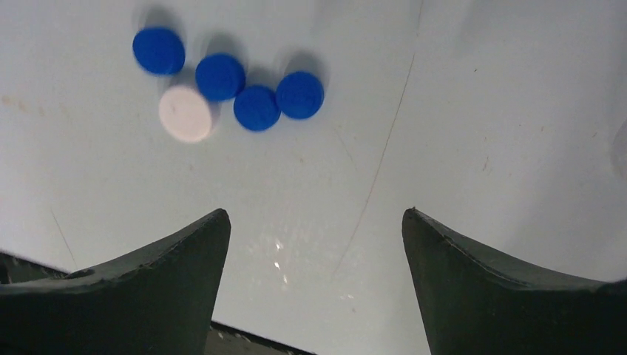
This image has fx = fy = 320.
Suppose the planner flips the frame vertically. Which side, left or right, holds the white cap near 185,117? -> left
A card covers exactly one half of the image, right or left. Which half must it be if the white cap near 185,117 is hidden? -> left
